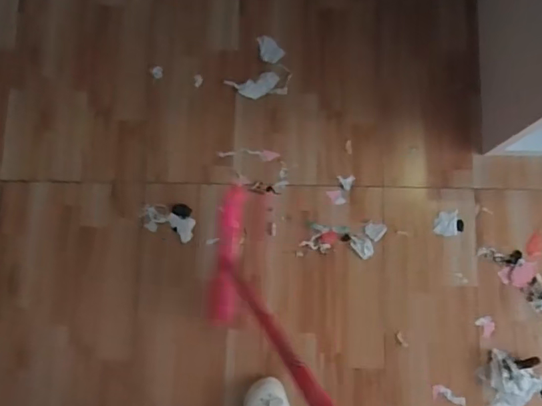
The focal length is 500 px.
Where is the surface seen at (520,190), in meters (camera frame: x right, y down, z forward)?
(0.605, -0.030, 1.215)

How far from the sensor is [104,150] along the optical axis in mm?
1245

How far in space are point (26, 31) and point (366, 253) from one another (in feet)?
3.415

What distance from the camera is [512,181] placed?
4.142 ft

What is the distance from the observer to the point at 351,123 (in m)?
1.253

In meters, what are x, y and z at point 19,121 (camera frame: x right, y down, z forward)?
(-0.631, -0.205, 1.257)

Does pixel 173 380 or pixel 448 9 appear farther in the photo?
pixel 448 9

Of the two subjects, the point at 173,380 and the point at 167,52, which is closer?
the point at 173,380

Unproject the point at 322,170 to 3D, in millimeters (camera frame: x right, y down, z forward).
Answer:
(125, -79, 1228)

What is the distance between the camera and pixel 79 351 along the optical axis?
118.2 cm

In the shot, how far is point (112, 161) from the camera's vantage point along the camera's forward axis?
49.07 inches

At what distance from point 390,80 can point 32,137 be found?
2.986 feet

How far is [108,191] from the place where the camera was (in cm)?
124.3

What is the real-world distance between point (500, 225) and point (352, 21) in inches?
24.99

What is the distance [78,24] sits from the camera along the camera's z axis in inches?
51.36

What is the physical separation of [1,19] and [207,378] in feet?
3.486

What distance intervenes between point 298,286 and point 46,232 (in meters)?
0.624

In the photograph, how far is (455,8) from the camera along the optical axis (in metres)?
1.312

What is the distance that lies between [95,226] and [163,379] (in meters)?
0.404

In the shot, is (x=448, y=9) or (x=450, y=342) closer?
(x=450, y=342)

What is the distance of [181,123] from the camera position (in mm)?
1267
